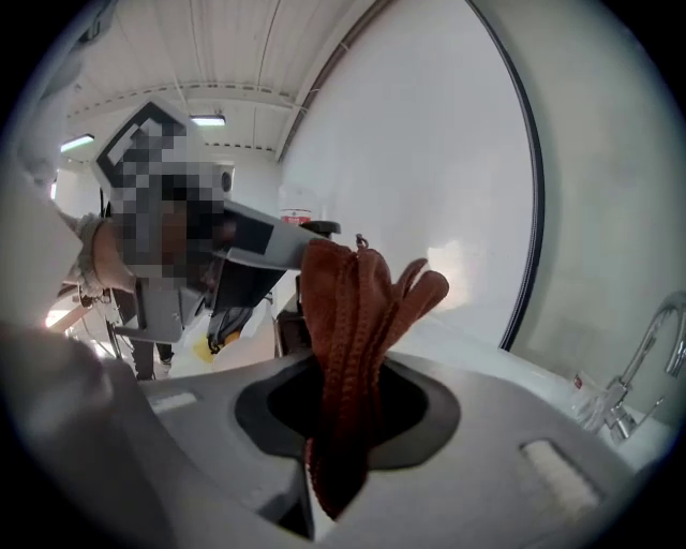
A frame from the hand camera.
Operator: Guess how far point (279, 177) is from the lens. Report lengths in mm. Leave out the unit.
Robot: 3261
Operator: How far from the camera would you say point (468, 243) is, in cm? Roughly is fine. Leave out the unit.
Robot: 33
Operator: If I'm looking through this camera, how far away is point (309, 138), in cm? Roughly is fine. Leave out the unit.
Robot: 151
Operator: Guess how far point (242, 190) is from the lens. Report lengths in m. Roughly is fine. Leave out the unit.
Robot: 2.98
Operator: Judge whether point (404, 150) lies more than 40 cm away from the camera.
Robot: yes
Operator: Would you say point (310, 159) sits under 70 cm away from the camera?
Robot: no
